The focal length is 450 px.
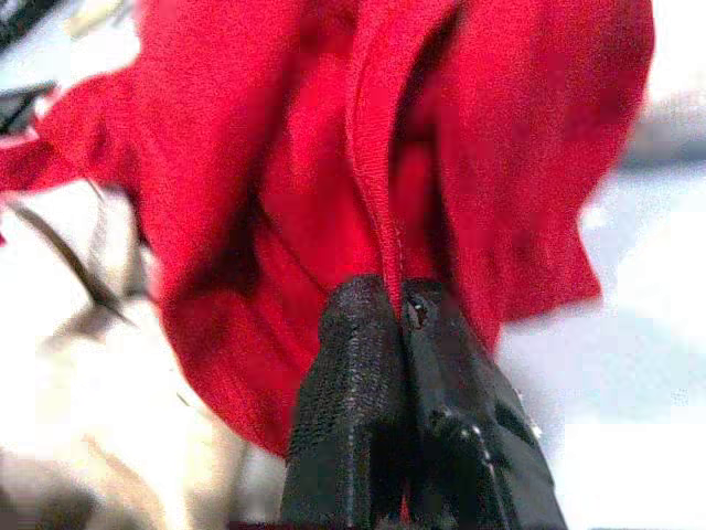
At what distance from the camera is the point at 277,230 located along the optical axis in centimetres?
11.7

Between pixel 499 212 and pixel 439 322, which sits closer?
pixel 439 322

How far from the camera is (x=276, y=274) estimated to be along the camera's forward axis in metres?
0.121

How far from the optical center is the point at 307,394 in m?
0.066

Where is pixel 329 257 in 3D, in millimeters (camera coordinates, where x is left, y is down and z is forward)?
(6, -2, 110)

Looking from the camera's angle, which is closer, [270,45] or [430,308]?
[430,308]

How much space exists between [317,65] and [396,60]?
3.1 cm

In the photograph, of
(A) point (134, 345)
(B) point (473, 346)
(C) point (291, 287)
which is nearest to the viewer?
(B) point (473, 346)

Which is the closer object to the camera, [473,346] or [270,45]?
[473,346]

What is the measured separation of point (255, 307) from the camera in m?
0.128

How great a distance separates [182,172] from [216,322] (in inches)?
1.63

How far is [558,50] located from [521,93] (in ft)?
0.036

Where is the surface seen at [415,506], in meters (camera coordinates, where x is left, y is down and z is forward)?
(-0.009, 0.034, 0.063)

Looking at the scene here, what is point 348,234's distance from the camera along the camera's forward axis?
110 mm

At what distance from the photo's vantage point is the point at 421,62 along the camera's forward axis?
8.9cm

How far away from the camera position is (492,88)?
8.7 cm

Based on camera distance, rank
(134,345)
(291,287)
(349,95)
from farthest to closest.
1. (134,345)
2. (291,287)
3. (349,95)

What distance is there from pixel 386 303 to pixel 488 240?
0.033 m

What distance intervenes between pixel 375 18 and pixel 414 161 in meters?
0.030

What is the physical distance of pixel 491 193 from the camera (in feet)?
0.315

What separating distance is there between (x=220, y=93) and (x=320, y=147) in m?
0.028

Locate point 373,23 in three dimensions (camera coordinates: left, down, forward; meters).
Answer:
(-0.004, -0.050, 0.091)

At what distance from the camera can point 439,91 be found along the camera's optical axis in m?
0.090
